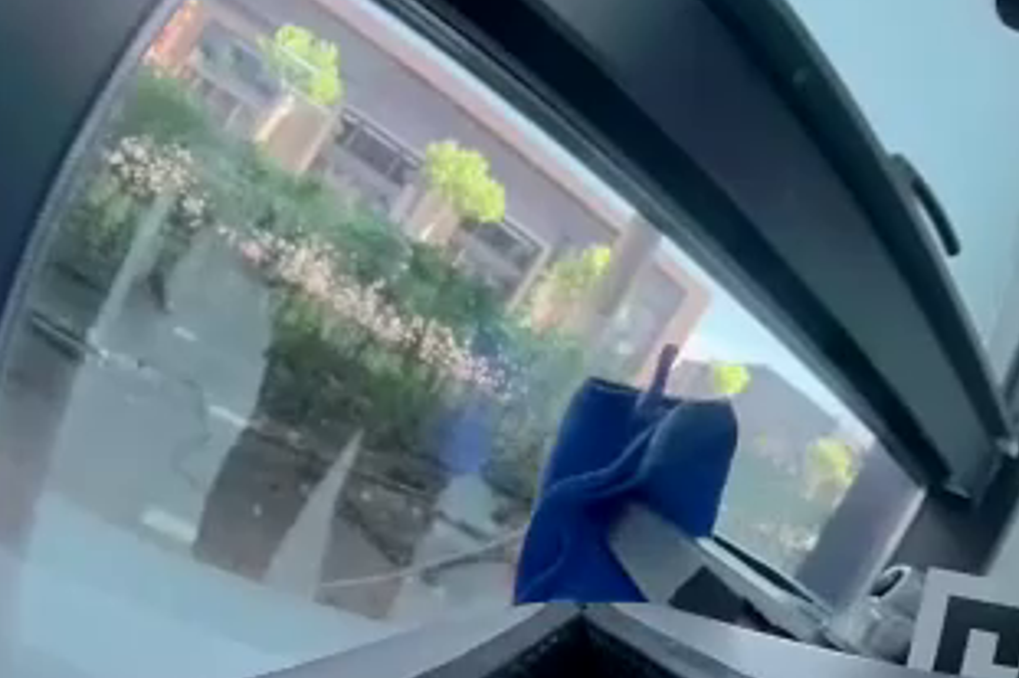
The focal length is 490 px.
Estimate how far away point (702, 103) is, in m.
0.225
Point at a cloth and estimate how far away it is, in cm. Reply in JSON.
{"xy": [627, 486], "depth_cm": 20.0}
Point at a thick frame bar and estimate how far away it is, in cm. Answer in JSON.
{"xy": [594, 24], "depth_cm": 19.2}
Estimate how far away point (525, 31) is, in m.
0.224
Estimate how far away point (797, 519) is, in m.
0.561
